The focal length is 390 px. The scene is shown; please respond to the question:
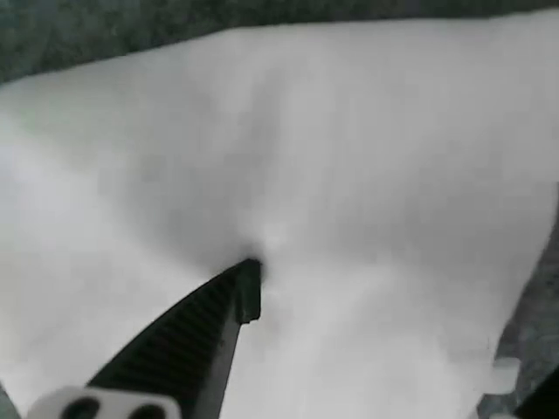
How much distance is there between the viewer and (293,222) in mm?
123

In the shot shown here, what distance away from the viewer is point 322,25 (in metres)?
0.101

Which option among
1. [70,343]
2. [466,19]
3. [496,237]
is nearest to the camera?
[466,19]

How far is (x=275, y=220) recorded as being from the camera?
124 mm

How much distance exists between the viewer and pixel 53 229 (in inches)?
4.95

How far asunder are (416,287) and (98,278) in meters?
0.107

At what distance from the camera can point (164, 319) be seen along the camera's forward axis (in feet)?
0.321

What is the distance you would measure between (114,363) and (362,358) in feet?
0.302

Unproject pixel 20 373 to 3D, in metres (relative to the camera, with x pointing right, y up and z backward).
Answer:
(-0.103, -0.063, -0.150)

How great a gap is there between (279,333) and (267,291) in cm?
1.9

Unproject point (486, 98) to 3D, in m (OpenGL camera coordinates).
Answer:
(0.053, 0.030, -0.105)

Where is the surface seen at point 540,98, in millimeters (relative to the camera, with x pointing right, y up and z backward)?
(67, 30, -105)

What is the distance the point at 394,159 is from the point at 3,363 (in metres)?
0.161

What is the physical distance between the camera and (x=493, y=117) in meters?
0.107

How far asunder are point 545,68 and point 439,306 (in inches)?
3.09

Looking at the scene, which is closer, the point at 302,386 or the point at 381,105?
the point at 381,105

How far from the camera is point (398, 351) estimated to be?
5.66 inches

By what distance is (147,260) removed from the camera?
13.0 centimetres

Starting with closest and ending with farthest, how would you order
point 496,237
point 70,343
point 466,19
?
point 466,19 < point 496,237 < point 70,343

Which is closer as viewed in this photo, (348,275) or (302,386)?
(348,275)

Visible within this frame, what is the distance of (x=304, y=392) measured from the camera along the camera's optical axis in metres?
0.154

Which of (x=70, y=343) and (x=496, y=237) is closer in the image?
(x=496, y=237)
